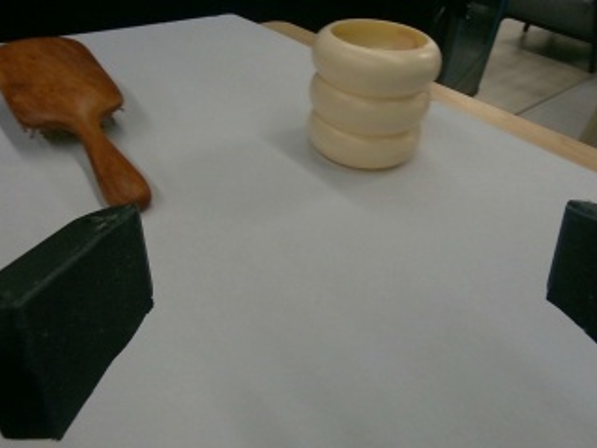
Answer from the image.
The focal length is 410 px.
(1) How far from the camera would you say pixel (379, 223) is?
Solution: 30 centimeters
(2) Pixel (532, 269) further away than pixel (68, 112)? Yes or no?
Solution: no
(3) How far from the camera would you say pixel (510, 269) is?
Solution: 27 centimeters
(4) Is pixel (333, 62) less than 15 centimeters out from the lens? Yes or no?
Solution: no
